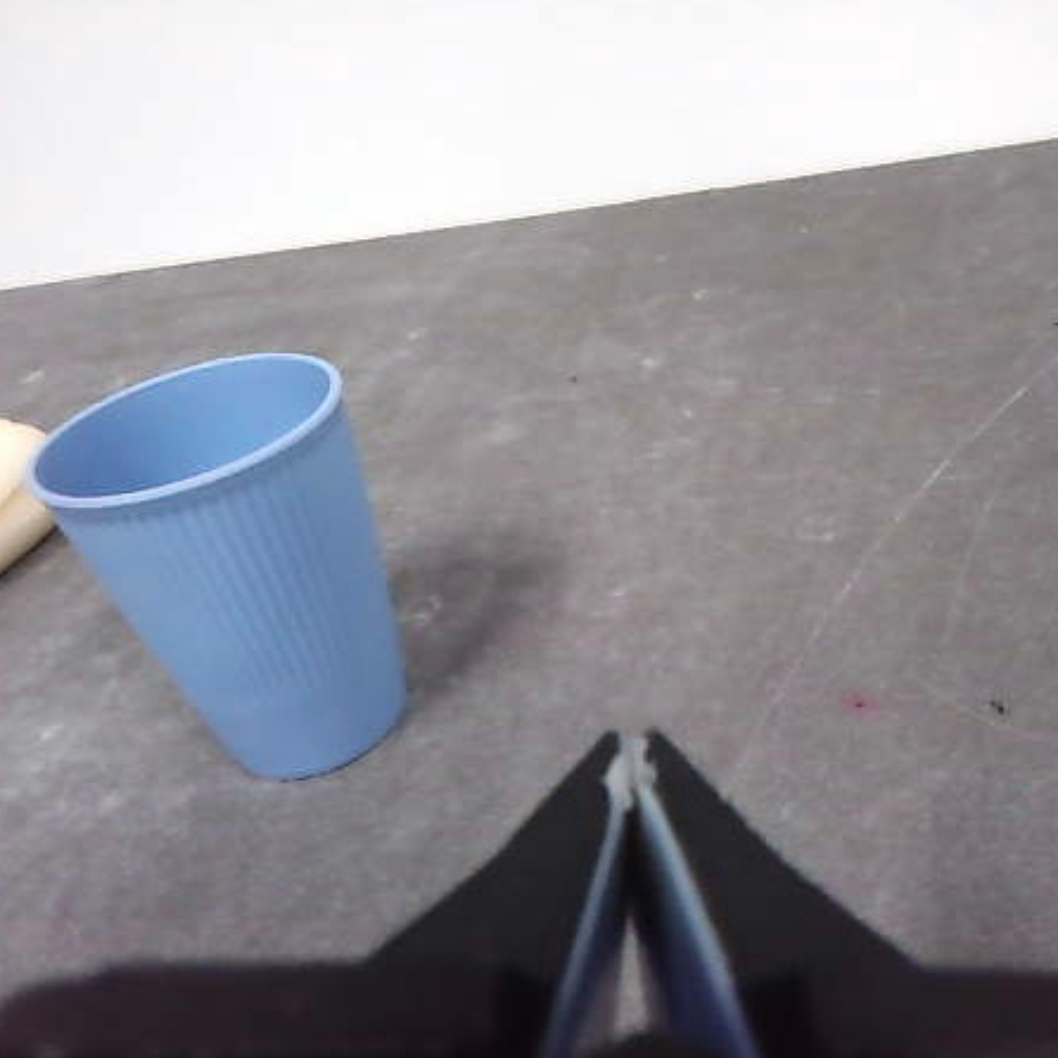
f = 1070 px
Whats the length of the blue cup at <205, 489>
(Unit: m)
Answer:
0.121 metres.
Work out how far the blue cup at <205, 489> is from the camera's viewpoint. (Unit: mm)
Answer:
254 millimetres.
